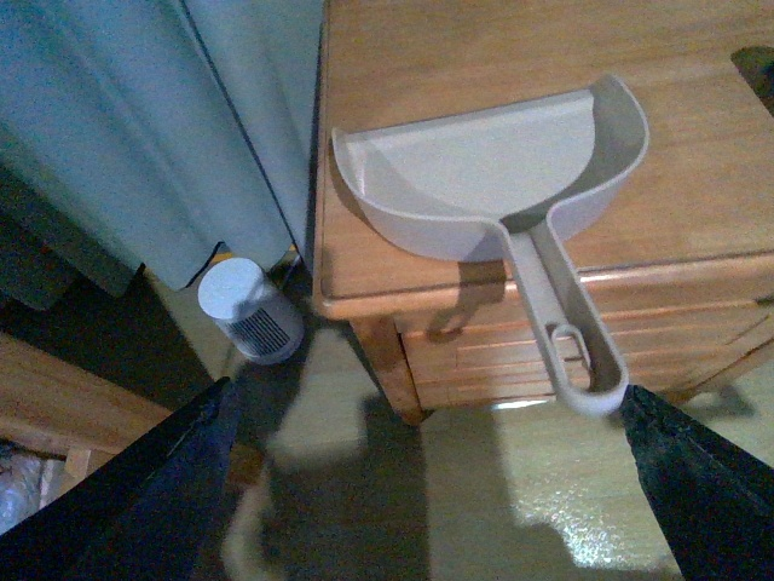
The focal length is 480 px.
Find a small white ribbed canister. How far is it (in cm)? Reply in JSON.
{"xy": [246, 305], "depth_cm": 72.6}
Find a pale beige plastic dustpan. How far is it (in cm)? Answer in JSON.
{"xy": [501, 182], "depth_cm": 37.2}
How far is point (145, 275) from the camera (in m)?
1.006
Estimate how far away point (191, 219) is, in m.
0.826
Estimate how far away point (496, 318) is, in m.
0.382
